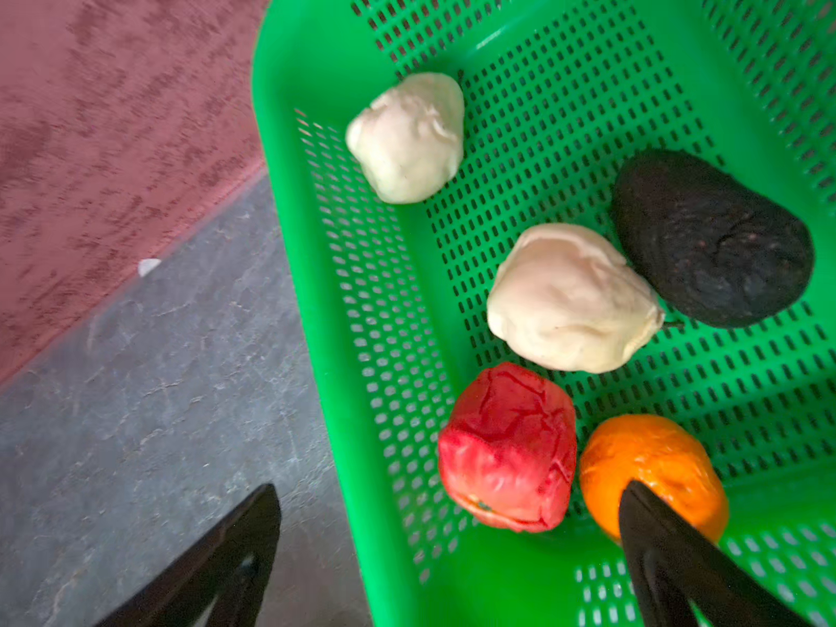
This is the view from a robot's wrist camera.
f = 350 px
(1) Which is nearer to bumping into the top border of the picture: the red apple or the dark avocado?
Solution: the dark avocado
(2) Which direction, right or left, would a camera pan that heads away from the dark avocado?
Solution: left
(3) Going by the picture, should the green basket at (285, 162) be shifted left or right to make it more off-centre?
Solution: left
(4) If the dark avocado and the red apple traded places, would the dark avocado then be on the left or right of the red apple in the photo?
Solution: left
